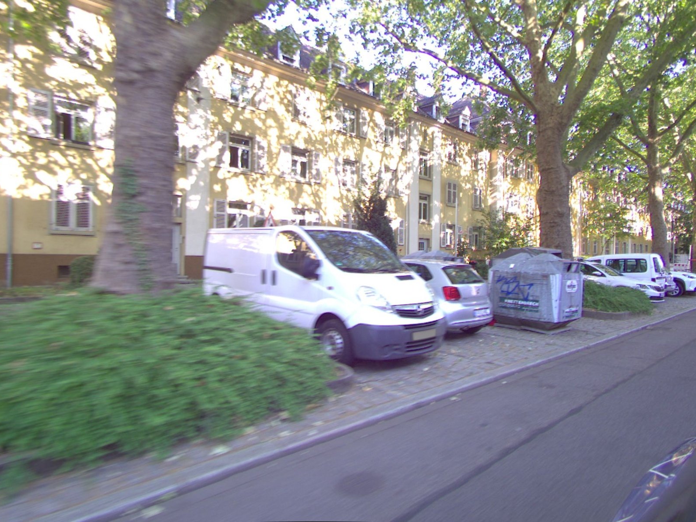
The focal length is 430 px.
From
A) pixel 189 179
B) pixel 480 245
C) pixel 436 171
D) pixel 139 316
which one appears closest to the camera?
pixel 139 316

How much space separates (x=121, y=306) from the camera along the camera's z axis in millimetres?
4042

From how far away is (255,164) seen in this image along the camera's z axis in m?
19.5

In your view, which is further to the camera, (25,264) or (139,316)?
(25,264)

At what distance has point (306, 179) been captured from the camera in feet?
71.7

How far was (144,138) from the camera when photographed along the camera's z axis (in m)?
4.76

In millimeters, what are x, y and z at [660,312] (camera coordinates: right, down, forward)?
(8914, 1421, 13115)

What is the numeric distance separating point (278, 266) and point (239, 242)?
124cm

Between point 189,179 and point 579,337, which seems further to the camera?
point 189,179

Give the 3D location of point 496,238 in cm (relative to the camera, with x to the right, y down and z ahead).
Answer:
(1011, -151, 3046)

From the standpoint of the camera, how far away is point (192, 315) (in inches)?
185

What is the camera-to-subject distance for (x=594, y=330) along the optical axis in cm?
961

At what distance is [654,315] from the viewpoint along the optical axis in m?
12.6

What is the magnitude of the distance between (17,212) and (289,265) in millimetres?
12011

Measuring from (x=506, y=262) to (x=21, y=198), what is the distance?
14715mm

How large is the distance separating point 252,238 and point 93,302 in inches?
125

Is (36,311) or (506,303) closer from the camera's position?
(36,311)

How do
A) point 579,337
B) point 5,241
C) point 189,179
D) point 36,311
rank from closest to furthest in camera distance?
1. point 36,311
2. point 579,337
3. point 5,241
4. point 189,179

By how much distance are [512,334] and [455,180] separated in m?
23.8

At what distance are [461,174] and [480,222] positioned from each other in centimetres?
417

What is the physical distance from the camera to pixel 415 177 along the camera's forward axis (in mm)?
27672

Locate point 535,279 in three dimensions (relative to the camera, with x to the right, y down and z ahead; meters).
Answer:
(4.18, 0.38, 10.05)

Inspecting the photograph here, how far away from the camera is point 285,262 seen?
669cm
